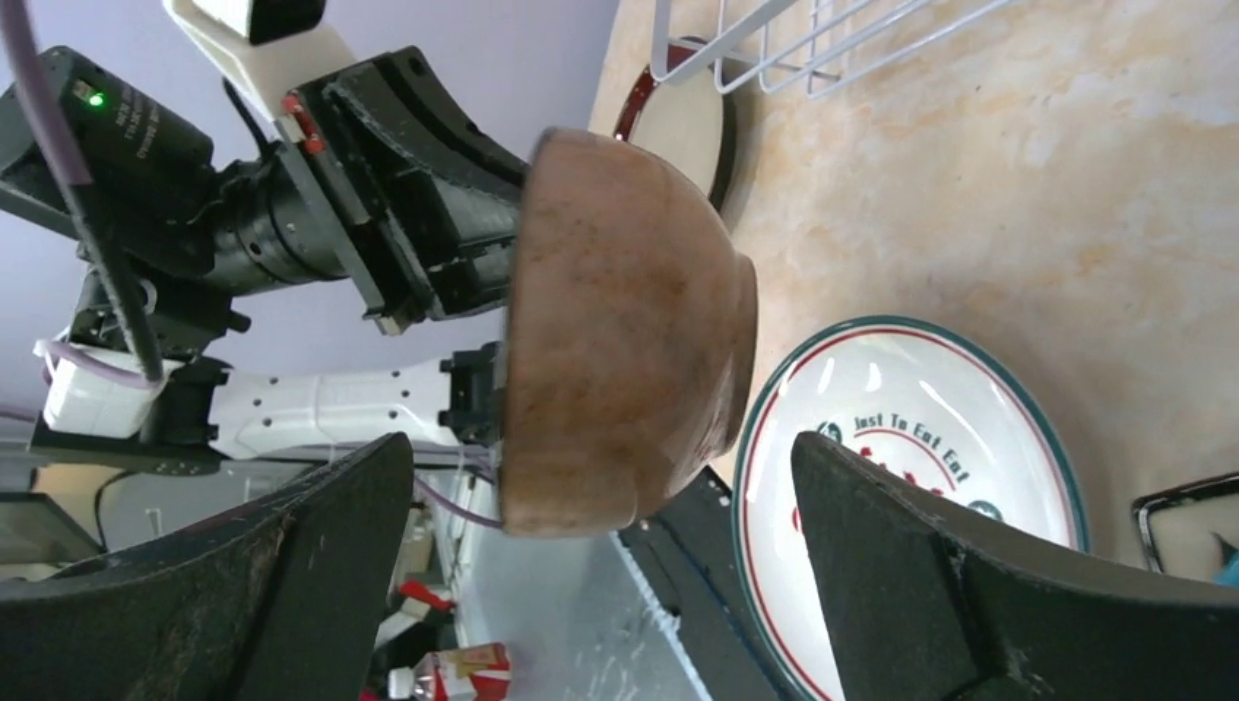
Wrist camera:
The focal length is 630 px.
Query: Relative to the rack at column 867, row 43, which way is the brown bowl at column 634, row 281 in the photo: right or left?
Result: left
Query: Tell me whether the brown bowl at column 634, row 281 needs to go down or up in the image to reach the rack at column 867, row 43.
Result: up
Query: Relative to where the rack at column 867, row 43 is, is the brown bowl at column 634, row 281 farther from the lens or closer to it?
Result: closer
